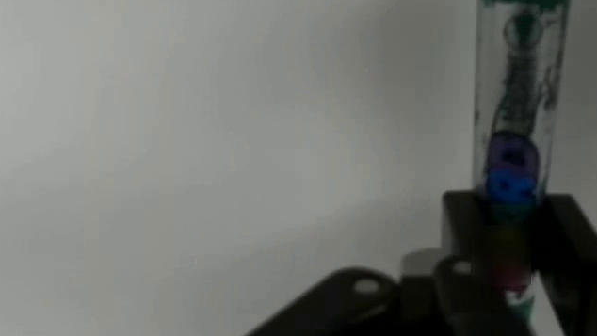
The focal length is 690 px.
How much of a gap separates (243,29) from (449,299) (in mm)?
100

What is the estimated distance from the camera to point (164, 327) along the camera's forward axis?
229 mm

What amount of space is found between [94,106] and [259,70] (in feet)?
0.158

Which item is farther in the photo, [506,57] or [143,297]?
[143,297]

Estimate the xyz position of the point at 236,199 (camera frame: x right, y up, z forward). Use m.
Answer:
(-0.018, -0.009, 0.207)

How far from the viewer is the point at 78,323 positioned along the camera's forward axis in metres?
0.233

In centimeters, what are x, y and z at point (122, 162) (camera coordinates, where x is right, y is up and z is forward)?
(-5.0, 0.2, 20.7)

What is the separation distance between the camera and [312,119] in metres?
0.193

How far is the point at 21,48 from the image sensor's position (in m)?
0.198

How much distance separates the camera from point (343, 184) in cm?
19.9

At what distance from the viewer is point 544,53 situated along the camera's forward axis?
0.140 meters

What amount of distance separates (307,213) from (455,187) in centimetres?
4.4

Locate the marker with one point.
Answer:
(523,53)

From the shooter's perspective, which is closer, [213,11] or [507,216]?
[507,216]

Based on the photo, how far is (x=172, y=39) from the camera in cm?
19.0

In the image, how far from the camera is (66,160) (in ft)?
0.688

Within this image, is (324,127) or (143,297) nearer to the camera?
(324,127)

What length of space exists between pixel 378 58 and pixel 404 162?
3.1 centimetres
